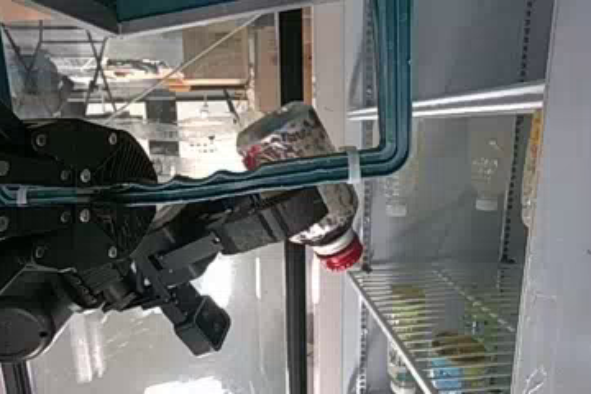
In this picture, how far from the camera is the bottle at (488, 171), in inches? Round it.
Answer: 22 in.
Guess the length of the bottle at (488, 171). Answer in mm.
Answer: 123 mm.
